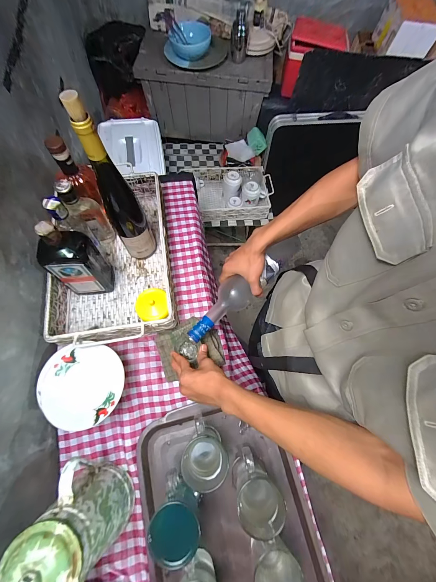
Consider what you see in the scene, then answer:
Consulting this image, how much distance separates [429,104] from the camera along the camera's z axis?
25.0cm

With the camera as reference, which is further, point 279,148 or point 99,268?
point 279,148

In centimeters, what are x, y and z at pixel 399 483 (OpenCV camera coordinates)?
(16.7, 17.7, 22.5)

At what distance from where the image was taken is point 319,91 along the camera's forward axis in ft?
3.44

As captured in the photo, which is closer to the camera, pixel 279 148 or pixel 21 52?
pixel 21 52

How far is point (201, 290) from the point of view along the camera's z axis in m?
0.60

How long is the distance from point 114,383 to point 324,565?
503mm

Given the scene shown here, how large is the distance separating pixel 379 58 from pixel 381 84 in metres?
0.09

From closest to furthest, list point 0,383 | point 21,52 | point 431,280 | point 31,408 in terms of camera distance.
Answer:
1. point 431,280
2. point 0,383
3. point 31,408
4. point 21,52

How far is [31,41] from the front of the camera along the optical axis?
0.61m

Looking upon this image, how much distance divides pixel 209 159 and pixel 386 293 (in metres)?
1.21

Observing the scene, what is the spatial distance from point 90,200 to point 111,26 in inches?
41.38

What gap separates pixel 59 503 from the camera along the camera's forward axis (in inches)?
13.87

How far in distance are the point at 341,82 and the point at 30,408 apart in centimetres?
150.6

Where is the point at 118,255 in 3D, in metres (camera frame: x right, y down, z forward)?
(-0.257, -0.091, 0.627)

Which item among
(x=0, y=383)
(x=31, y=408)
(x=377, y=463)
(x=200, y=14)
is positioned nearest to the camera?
(x=377, y=463)

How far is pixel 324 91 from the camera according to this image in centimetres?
104.8

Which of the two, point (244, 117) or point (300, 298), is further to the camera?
point (244, 117)

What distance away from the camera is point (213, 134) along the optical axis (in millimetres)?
1267

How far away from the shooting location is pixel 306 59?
38.70 inches

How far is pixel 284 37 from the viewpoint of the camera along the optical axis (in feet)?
3.84

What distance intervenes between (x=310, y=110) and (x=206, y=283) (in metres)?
1.01

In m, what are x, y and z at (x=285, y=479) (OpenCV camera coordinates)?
(0.138, 0.385, 0.499)
